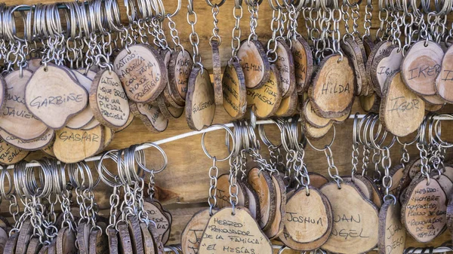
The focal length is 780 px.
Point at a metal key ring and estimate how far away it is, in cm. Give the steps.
Position in the image: (232, 138)
Edge pixels: (208, 157), (230, 130)
Apparent size = √((230 − 208)² + (157 − 130)²) = 35 px
Physical size ≈ 2.8 cm
Depth = focal length × physical size ÷ apparent size = 780 × 2.8 ÷ 35 = 62.4 cm
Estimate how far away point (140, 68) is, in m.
0.583
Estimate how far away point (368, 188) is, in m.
0.633
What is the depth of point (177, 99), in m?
0.596
